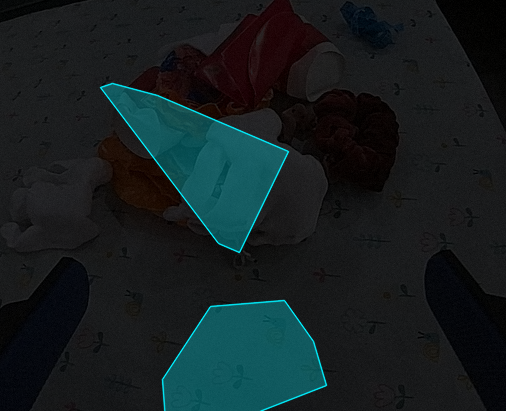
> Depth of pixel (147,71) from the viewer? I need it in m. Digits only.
0.328
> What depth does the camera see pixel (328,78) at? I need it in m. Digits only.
0.333
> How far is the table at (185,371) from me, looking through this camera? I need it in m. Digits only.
0.246
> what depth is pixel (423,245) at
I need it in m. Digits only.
0.267
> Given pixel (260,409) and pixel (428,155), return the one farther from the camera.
pixel (428,155)
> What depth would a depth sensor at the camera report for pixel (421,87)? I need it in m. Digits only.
0.339
